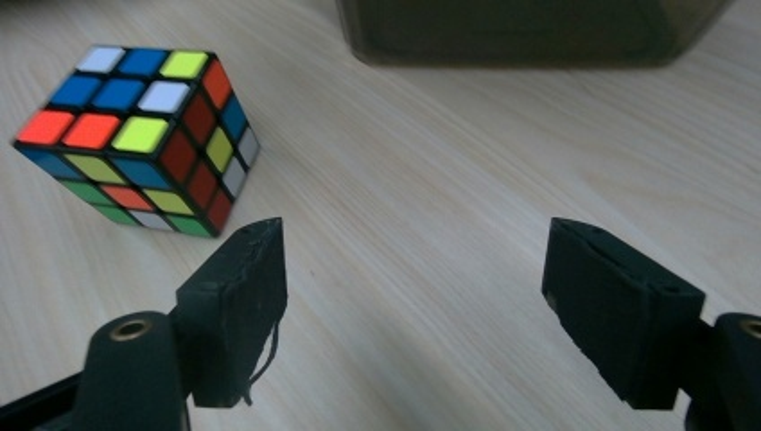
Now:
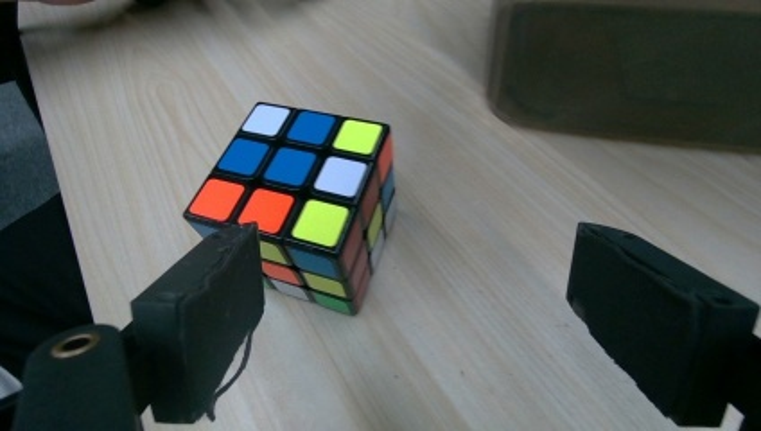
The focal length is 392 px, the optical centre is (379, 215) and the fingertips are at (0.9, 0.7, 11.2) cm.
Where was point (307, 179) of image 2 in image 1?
[130, 102]
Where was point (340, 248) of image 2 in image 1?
[158, 154]
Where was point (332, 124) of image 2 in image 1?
[160, 57]
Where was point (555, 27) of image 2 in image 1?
out of view
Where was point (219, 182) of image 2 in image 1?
[51, 113]
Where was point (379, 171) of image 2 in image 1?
[208, 94]
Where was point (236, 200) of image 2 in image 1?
[63, 125]
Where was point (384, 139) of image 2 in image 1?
[209, 64]
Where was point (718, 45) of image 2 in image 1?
out of view
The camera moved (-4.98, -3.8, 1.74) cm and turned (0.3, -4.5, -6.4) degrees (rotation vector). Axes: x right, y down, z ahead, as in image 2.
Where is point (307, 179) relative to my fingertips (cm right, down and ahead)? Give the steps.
Same point in image 1: (130, 102)
Lens distortion: small
Corrected for the turn = (130, 102) rotated by (-0.3, 4.5, 6.4) degrees = (185, 85)
Parallax in x = 185 - 307 = -122 px
Pixels from centre = 185 - 379 = -194 px
Depth = (focal length * move right - pixels from centre * move ahead) / parallax = (392 * (-4.98) - (-194) * 1.74) / (-122) = (-1952.16 - (-337.56)) / (-122) = -1614.6 / (-122) = 13.2 cm
Right of the camera = (x - centre x) * depth / focal length = (307 - 379) * 13.2 / 392 = -2.4 cm
Down from the camera = (y - centre y) * depth / focal length = (179 - 215) * 13.2 / 392 = -1.2 cm
Offset = (right, down, depth) - fingertips = (-2.4, -1.2, 13.2) - (0.9, 0.7, 11.2) = (-3.3, -1.9, 2.0) cm
Between the fingers? no
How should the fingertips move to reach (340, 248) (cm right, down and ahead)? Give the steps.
Same point in image 1: (158, 154)
Lens distortion: small
Corrected for the turn = (158, 154) rotated by (-0.3, 4.5, 6.4) degrees = (205, 137)
Parallax in x = 205 - 340 = -135 px
Pixels from centre = 205 - 379 = -174 px
Depth = (focal length * move right - pixels from centre * move ahead) / parallax = (392 * (-4.98) - (-174) * 1.74) / (-135) = (-1952.16 - (-302.76)) / (-135) = -1649.4 / (-135) = 12.2 cm
Right of the camera = (x - centre x) * depth / focal length = (340 - 379) * 12.2 / 392 = -1.2 cm
Down from the camera = (y - centre y) * depth / focal length = (248 - 215) * 12.2 / 392 = 1.0 cm
Offset = (right, down, depth) - fingertips = (-1.2, 1.0, 12.2) - (0.9, 0.7, 11.2) = (-2.1, 0.3, 1.0) cm
Between the fingers? maybe
